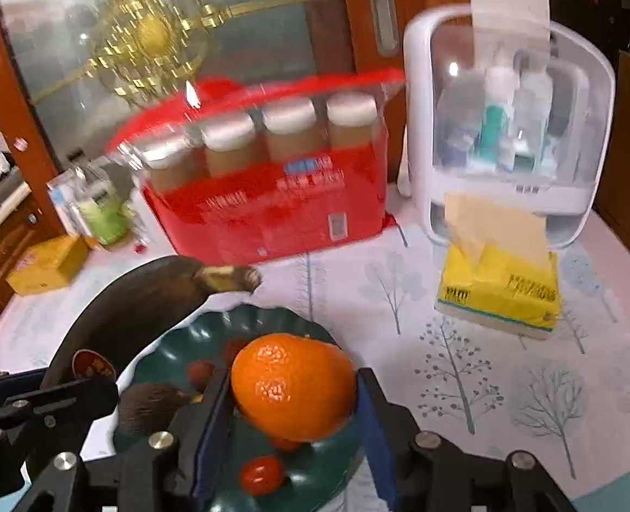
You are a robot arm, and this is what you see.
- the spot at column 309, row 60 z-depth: 47.2 centimeters
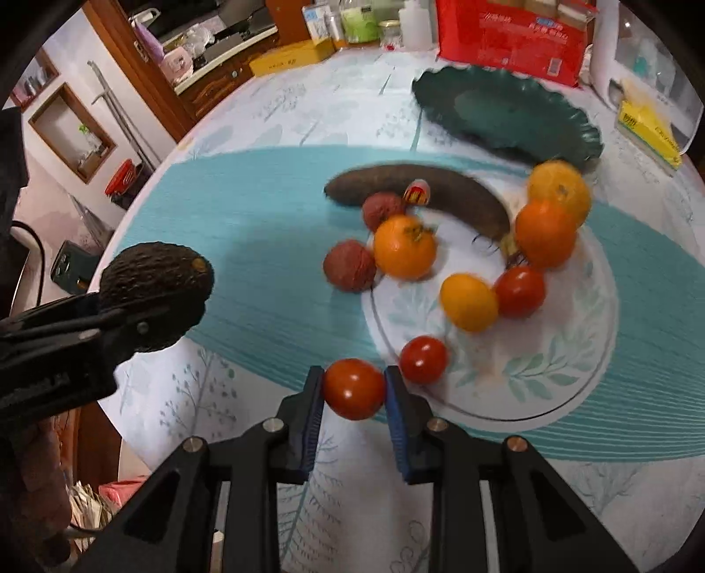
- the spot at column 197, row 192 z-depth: 27.5 centimeters
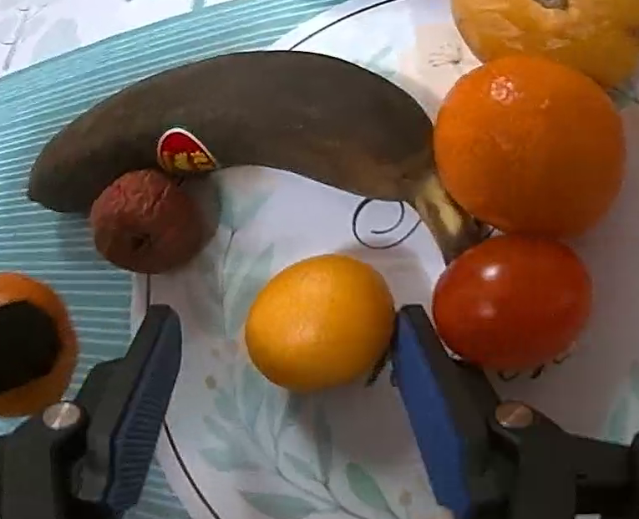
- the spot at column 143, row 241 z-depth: 13.8 centimeters
